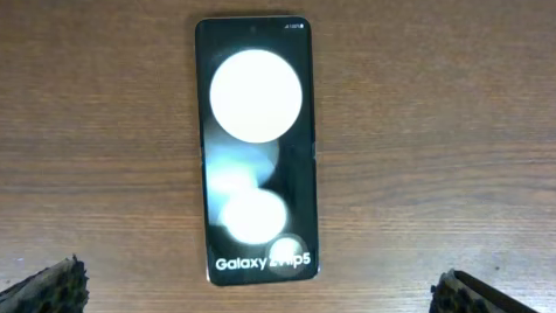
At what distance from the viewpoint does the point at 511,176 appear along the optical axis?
0.26 metres

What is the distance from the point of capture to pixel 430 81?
24.8cm

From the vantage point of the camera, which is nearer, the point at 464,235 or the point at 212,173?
the point at 212,173

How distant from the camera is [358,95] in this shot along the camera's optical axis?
24.4 cm

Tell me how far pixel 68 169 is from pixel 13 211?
4.2 cm

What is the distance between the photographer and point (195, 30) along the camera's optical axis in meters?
0.22

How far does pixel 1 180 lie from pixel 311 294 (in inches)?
8.07

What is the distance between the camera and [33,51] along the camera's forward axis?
0.726 ft

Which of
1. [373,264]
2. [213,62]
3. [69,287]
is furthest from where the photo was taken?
[373,264]

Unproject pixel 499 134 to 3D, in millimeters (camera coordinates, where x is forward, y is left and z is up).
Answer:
(255, -147, 14)

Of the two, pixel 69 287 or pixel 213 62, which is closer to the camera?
pixel 69 287

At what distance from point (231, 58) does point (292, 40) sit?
39 mm

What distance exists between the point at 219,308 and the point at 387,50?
0.647 ft

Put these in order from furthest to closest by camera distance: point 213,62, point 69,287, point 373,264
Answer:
point 373,264 > point 213,62 > point 69,287

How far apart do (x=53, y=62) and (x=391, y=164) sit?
0.22 meters

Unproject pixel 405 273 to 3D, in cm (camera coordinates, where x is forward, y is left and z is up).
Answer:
(25.4, -8.5, -7.8)

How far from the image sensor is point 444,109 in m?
0.25

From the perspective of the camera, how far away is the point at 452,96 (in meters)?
0.25

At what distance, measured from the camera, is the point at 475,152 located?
0.25 m

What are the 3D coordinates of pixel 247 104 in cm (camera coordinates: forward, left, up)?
(22.9, 1.9, 3.2)

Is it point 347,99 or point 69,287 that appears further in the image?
point 347,99

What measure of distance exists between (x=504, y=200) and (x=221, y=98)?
0.655ft

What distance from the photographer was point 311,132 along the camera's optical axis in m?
0.24
